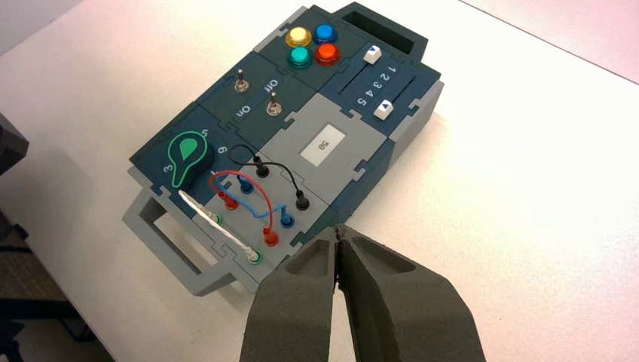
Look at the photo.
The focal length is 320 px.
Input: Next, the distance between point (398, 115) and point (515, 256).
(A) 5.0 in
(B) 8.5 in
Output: (B) 8.5 in
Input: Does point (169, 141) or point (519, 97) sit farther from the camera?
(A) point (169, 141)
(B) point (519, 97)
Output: (B) point (519, 97)
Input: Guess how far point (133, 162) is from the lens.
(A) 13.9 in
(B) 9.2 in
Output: (A) 13.9 in
